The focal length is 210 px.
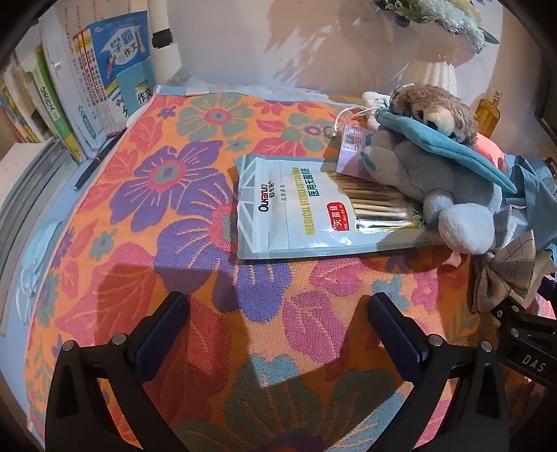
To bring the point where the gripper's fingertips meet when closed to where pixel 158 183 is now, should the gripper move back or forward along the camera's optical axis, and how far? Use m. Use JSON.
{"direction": "forward", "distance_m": 0.030}

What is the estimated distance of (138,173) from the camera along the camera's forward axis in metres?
0.170

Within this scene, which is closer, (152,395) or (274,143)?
(152,395)

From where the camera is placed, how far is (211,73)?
0.958 feet

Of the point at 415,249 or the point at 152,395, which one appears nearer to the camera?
the point at 152,395

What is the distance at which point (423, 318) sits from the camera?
0.098m

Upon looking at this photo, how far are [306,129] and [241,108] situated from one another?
9.0 cm

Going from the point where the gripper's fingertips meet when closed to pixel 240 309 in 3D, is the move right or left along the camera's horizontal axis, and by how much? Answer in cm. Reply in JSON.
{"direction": "left", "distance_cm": 1.9}

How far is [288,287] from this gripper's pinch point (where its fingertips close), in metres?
0.020

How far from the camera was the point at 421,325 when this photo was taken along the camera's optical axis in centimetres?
9.6

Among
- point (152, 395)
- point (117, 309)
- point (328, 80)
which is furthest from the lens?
point (328, 80)

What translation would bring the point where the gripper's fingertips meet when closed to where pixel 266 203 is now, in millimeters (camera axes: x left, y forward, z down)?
(6, 1, -52)

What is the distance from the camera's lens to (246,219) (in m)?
0.124

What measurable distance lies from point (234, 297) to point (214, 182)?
3.62 inches

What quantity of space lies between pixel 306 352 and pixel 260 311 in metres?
0.032

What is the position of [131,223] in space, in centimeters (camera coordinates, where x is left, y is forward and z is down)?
(11.1, 13.6, -0.6)

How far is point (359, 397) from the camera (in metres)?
0.077

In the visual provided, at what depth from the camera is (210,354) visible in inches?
3.58

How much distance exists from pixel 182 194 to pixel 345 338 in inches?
5.78

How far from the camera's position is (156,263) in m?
0.118

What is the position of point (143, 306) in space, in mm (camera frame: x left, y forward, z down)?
(78, 102, 44)

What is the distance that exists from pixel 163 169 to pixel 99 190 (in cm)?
7.6

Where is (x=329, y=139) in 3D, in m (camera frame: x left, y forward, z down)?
(-0.052, 0.191, -0.090)

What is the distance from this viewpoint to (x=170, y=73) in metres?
0.233

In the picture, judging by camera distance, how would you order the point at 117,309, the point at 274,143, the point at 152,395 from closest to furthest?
the point at 152,395 < the point at 117,309 < the point at 274,143

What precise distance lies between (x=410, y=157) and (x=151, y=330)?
0.549 feet
